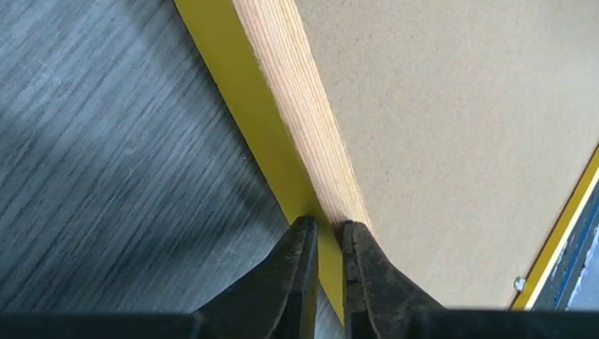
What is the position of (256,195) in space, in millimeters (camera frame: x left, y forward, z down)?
(12, 146, 7)

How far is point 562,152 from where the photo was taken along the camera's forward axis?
329 millimetres

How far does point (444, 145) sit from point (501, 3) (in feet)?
0.210

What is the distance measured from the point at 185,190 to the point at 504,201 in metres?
0.200

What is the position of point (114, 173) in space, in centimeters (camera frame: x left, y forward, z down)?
(3.8, 11.3, 0.1)

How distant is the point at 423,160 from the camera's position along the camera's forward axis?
202 millimetres

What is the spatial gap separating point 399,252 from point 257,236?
0.252 feet

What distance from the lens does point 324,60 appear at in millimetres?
146

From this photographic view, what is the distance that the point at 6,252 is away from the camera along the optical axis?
0.331ft

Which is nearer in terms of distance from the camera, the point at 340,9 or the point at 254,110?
the point at 254,110

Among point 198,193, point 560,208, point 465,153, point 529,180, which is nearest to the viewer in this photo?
point 198,193

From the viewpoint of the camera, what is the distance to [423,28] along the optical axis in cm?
17.8

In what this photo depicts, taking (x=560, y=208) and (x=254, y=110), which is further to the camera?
(x=560, y=208)

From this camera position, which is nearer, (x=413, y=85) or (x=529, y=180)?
(x=413, y=85)

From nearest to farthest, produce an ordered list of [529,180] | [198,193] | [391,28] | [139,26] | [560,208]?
[139,26]
[198,193]
[391,28]
[529,180]
[560,208]

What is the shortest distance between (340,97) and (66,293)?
8.8 cm

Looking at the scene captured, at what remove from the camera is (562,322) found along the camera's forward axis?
0.033 meters

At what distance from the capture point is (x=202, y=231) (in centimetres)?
13.5

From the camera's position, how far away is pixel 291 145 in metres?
0.126

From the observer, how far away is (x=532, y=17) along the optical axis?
23.8cm

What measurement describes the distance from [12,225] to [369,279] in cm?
6.6

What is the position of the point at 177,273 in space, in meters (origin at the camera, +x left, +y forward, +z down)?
(0.030, 0.133, 0.026)
